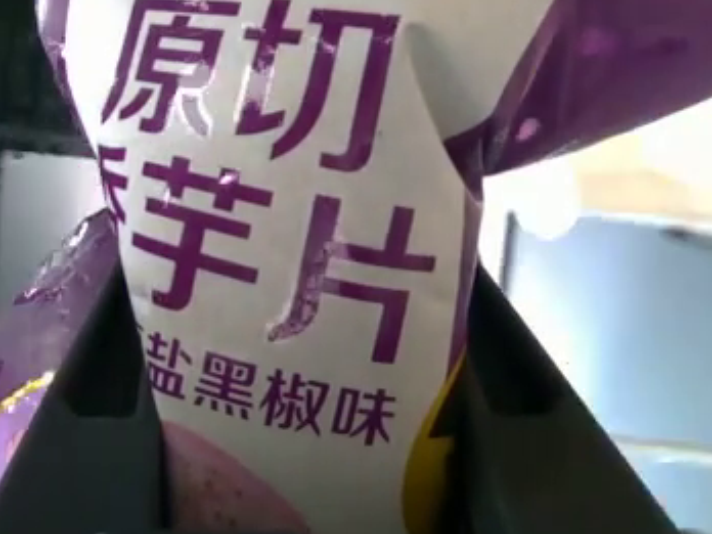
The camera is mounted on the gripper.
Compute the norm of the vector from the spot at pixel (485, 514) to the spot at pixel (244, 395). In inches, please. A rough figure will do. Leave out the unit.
1
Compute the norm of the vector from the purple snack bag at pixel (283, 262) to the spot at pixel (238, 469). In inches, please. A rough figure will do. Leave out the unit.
1
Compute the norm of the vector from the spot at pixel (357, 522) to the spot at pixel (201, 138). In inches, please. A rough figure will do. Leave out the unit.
2
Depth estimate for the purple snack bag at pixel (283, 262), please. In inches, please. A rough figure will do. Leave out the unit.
3
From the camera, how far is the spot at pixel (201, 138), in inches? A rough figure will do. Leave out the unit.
3
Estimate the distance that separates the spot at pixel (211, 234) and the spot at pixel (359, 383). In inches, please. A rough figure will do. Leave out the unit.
1
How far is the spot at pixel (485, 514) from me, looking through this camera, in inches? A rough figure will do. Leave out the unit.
3
